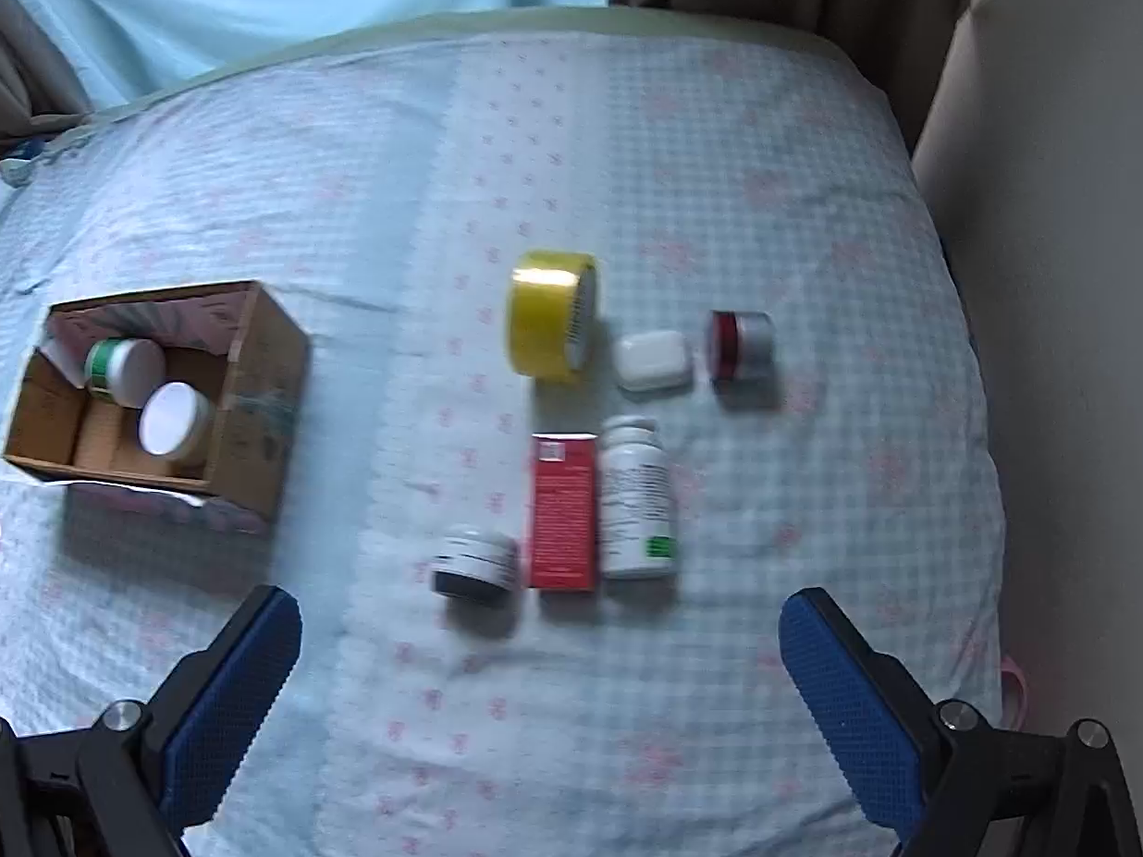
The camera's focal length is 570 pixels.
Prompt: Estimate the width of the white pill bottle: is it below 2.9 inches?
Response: yes

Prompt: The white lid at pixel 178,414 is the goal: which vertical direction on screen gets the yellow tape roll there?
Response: down

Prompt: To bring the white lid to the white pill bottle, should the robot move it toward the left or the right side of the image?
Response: right

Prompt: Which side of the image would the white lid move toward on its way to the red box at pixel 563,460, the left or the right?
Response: right

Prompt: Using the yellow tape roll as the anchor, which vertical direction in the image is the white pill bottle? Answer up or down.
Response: down

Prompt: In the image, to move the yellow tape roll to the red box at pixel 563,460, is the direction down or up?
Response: down

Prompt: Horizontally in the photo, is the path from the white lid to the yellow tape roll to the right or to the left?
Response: right

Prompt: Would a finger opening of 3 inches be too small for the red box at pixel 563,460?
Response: no

